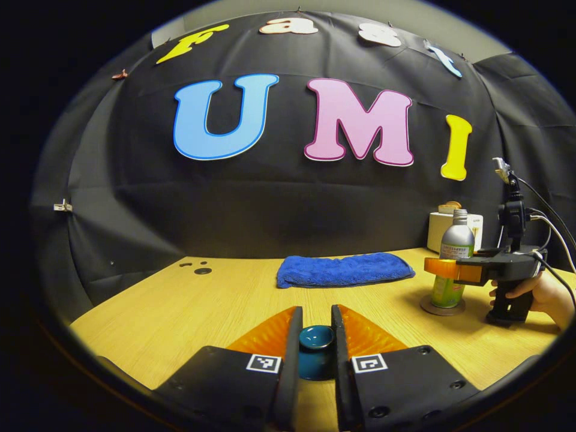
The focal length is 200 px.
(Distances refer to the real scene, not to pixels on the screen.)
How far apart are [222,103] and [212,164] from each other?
220 millimetres

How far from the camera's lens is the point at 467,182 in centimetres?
55.0

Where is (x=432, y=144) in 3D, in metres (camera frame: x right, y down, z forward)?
(0.524, -0.317, 0.528)

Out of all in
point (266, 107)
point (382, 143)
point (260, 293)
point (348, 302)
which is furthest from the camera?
point (382, 143)

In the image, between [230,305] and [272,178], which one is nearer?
[230,305]

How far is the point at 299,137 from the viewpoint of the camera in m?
0.529

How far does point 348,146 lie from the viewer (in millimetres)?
540

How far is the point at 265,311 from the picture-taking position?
0.321 m

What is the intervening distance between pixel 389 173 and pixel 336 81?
401 millimetres

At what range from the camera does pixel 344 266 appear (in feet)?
1.601

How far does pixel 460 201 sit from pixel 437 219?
19.2 centimetres

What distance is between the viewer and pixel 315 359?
8.5cm

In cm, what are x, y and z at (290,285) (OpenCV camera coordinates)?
(0.0, 18.5, 43.4)

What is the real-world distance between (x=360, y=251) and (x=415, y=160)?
42.3 cm

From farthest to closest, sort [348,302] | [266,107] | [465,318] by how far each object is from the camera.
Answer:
[266,107], [348,302], [465,318]

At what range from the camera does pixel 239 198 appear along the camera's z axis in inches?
22.61

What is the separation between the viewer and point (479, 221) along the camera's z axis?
0.400 meters

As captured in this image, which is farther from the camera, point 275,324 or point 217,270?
point 217,270

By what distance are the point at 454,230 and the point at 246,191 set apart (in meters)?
0.529

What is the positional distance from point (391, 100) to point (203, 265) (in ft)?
2.977

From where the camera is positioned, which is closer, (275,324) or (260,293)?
(275,324)

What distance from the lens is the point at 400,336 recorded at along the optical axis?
191 millimetres

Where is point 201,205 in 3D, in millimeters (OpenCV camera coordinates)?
(-275, -38, 574)
